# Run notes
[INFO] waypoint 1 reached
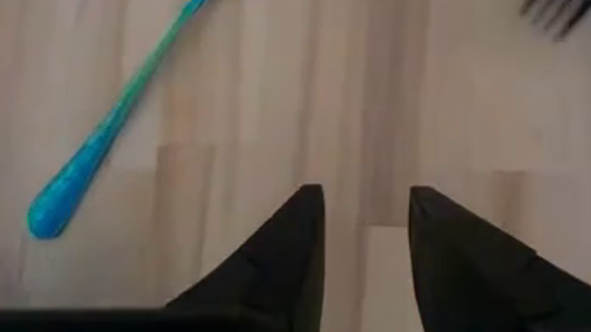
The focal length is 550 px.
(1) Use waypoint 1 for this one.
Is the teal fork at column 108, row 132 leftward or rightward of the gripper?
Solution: left
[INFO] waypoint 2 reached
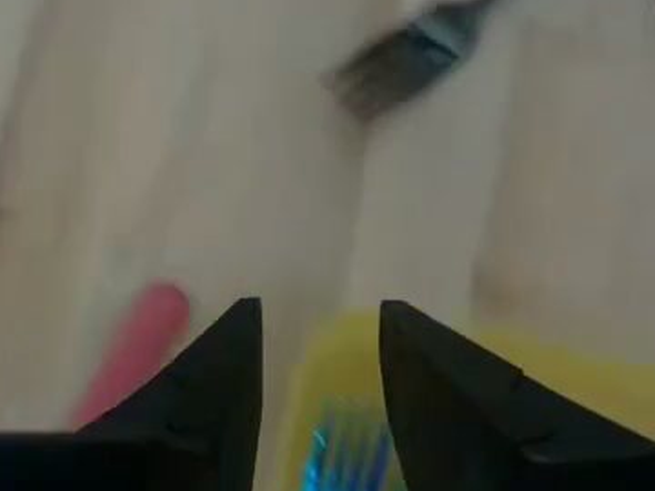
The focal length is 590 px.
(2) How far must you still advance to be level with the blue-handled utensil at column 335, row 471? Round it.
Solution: about 0.07 m
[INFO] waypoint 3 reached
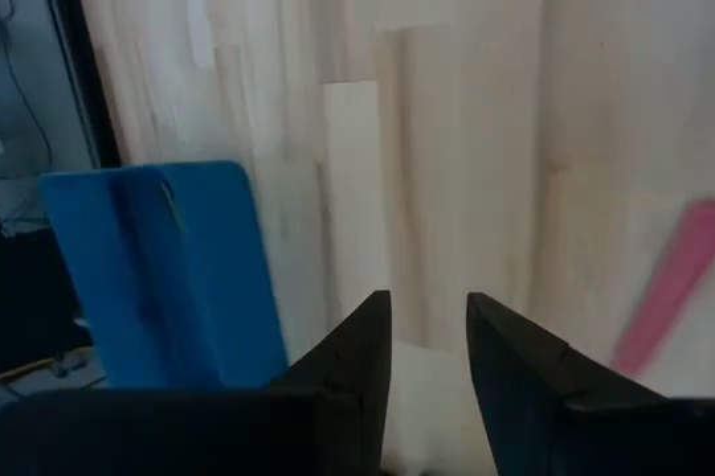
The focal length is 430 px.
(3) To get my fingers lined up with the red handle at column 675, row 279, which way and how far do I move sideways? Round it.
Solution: 0.12 m to the right
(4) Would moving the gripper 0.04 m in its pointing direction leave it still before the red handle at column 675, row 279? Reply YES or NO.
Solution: YES
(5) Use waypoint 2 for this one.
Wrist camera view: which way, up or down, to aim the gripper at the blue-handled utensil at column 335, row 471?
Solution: down
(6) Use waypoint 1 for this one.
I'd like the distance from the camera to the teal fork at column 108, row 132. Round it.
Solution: about 0.25 m
